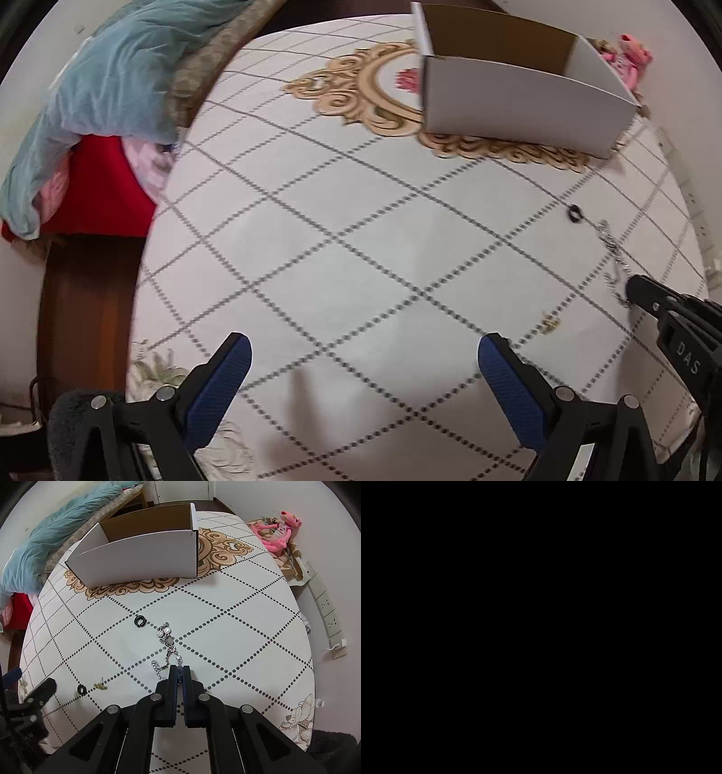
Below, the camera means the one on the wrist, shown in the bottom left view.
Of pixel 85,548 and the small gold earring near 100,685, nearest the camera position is the small gold earring near 100,685.
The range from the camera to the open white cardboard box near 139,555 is 14 cm.
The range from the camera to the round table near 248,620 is 14 cm.
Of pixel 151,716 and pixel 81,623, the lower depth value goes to pixel 151,716.
